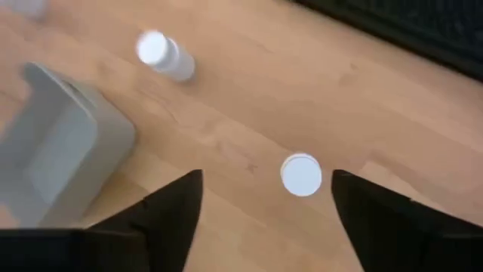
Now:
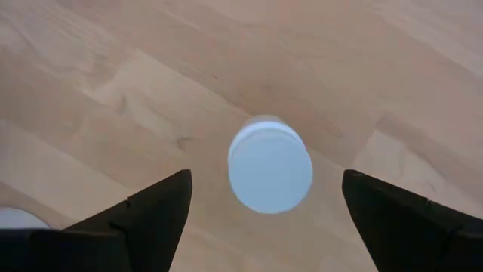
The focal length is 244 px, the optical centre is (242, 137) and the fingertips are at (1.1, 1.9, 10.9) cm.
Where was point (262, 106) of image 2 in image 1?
[298, 147]
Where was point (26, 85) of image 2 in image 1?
[166, 136]
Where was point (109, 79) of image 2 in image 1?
[211, 133]
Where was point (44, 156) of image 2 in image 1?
[173, 175]
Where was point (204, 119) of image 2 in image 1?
[264, 155]
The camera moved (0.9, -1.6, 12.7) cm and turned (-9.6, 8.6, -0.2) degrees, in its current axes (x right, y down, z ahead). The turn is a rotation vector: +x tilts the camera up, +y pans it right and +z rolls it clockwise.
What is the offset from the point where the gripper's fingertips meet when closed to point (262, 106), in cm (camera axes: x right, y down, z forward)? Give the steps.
Match in image 1: (298, 147)
Lens distortion: small
With the camera's turn undone = (298, 147) rotated by (9.6, -8.6, 0.2) degrees = (261, 106)
Shift in x = 261 - 262 = -1 px, too small to triangulate
Estimated depth ~ 16.6 cm
Right of the camera = (x - centre x) * depth / focal length = (262 - 242) * 16.6 / 244 = 1.4 cm
Down from the camera = (y - centre y) * depth / focal length = (106 - 137) * 16.6 / 244 = -2.1 cm
From the fingertips = (right, down, depth) - fingertips = (1.4, -2.1, 16.6) - (1.1, 1.9, 10.9) = (0.3, -4.0, 5.7) cm
Would the fingertips close on that exact spot? no
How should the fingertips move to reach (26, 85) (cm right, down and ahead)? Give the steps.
Match in image 1: (166, 136)
Lens distortion: small
With the camera's turn undone = (166, 136) rotated by (9.6, -8.6, 0.2) degrees = (122, 93)
Shift in x = 122 - 26 = 96 px
Pixels from centre = 122 - 242 = -120 px
Depth = (focal length * move right - pixels from centre * move ahead) / shift = (244 * 0.9 - (-120) * 12.7) / 96 = (219.6 - (-1524)) / 96 = 1743.6 / 96 = 18.2 cm
Right of the camera ~ -16.4 cm
Down from the camera ~ -3.9 cm
From the fingertips = (right, down, depth) - fingertips = (-16.4, -3.9, 18.2) - (1.1, 1.9, 10.9) = (-17.5, -5.8, 7.3) cm
Would the fingertips close on that exact spot? no
